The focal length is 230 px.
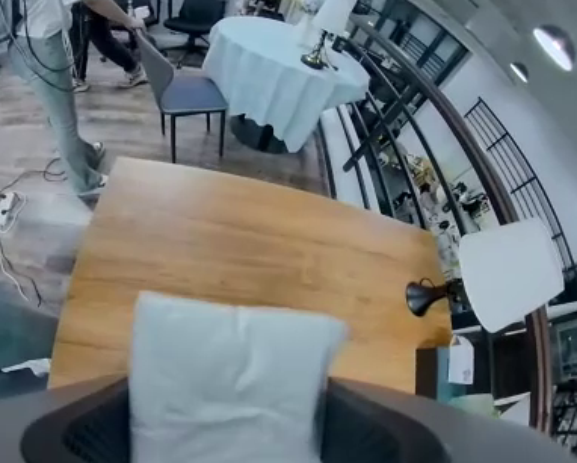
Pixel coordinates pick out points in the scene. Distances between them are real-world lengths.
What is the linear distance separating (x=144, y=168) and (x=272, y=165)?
4.513 ft

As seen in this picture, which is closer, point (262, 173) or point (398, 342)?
point (398, 342)

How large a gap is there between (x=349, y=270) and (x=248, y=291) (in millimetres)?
262

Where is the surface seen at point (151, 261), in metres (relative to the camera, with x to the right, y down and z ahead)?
(-0.255, 0.051, 0.376)

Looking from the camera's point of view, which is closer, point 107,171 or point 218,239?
point 218,239

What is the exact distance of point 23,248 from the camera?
30.15 inches

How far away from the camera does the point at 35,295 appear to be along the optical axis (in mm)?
709

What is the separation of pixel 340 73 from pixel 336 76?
8.7cm

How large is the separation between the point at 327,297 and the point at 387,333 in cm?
19.1

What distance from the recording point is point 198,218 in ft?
1.50

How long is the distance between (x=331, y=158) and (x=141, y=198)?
1720mm

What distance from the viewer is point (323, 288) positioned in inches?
19.82

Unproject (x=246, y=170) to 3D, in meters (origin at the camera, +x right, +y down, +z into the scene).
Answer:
(-0.292, -0.453, 1.656)

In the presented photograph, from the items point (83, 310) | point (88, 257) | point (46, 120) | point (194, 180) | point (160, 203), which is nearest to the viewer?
point (83, 310)

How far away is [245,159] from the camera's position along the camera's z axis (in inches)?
67.00

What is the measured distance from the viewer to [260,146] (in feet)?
5.79

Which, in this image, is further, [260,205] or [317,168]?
[317,168]

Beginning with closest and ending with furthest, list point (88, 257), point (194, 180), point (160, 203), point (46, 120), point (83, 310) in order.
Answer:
point (83, 310) → point (88, 257) → point (160, 203) → point (194, 180) → point (46, 120)

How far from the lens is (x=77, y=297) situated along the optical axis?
0.933 feet

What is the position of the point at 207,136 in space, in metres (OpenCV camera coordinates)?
(-0.601, -0.758, 1.682)

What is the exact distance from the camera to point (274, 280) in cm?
46.1

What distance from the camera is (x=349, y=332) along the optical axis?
18.89 inches

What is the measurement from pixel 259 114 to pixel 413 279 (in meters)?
1.14
